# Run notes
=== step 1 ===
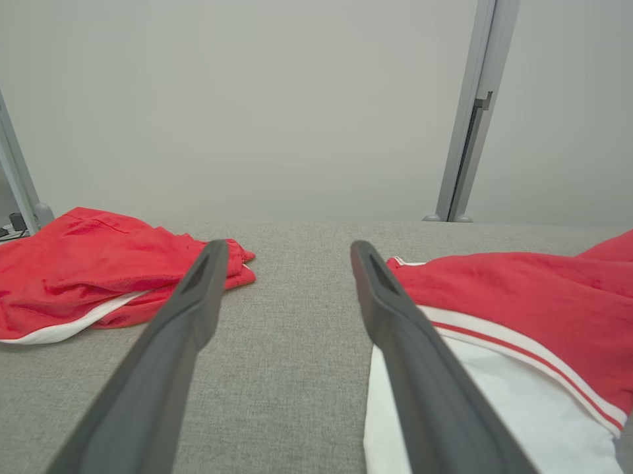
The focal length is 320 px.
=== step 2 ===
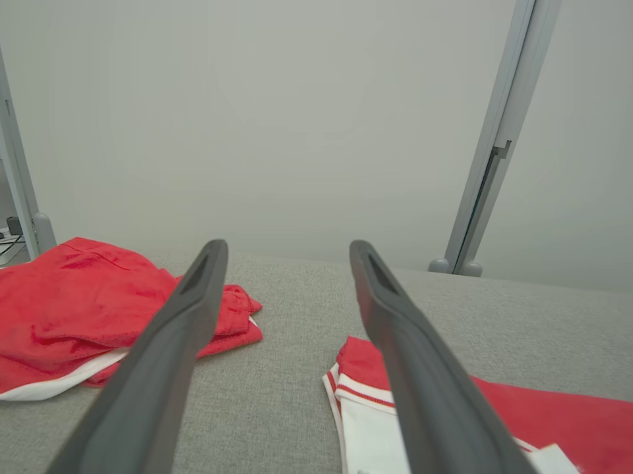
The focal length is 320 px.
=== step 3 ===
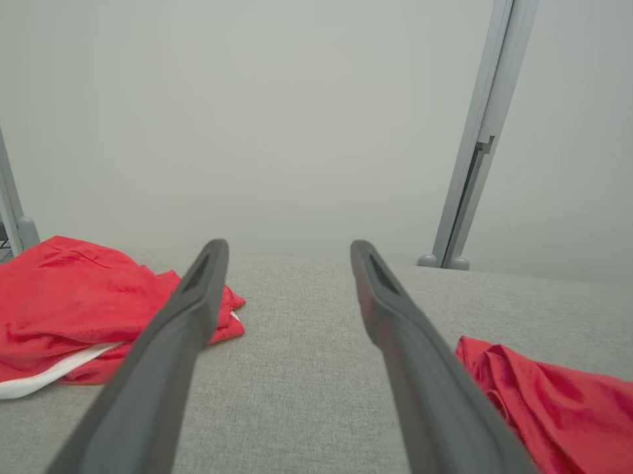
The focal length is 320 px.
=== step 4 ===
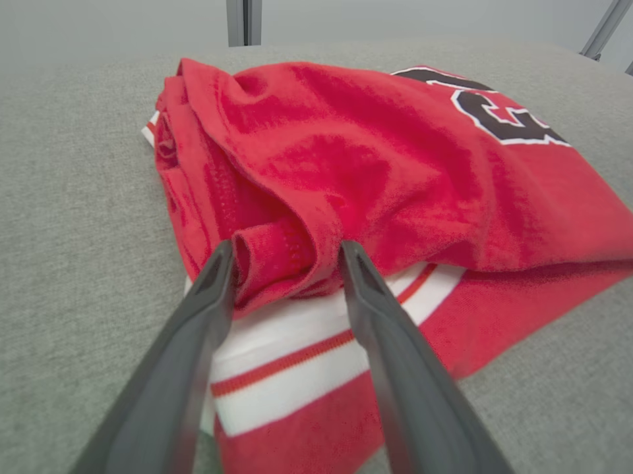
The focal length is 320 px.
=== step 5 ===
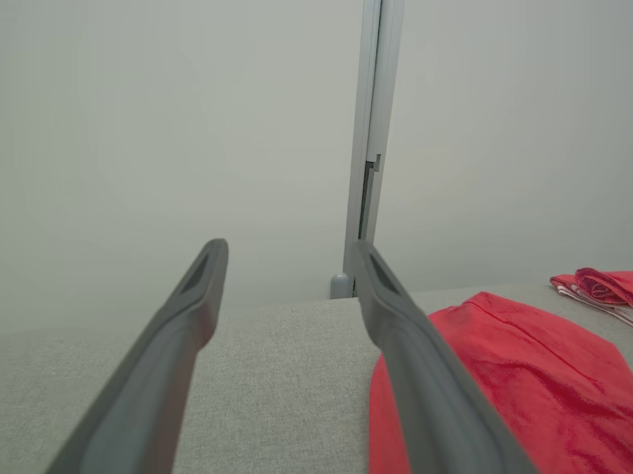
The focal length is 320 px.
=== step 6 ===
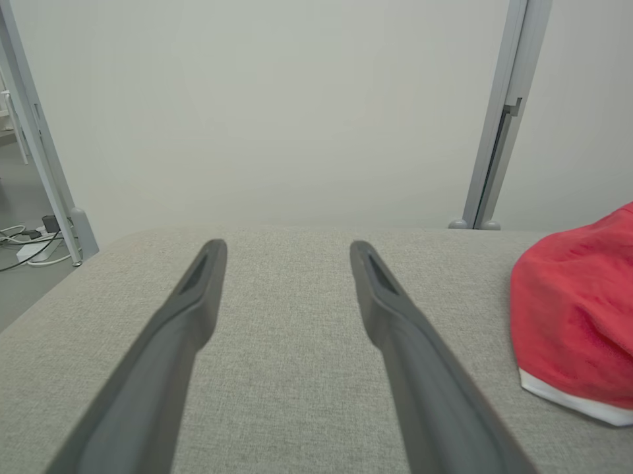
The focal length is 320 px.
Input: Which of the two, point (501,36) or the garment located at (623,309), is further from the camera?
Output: point (501,36)
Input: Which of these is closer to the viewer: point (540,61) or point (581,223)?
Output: point (540,61)
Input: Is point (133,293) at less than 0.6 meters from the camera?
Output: yes
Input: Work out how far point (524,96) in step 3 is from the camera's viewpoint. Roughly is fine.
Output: 0.58 meters
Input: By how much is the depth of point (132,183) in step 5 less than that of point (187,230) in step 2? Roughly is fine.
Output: 0.19 meters
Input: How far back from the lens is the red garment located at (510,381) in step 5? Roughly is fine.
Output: 0.19 meters
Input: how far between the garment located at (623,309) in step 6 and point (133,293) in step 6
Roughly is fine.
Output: 0.41 meters
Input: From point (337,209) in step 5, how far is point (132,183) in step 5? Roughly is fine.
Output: 0.39 meters
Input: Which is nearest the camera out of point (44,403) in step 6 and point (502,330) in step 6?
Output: point (44,403) in step 6
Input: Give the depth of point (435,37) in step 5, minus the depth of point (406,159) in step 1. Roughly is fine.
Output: -0.12 meters
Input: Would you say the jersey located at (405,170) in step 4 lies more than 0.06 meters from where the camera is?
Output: yes
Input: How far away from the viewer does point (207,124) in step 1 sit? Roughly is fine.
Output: 0.66 meters
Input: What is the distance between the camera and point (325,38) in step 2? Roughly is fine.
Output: 0.55 meters
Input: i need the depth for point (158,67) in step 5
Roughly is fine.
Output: 0.49 meters
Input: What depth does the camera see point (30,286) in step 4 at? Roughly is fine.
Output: 0.11 meters
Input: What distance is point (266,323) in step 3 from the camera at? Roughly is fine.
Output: 0.30 meters
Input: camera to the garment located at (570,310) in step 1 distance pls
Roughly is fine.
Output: 0.21 meters
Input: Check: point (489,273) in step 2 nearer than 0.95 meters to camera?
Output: yes
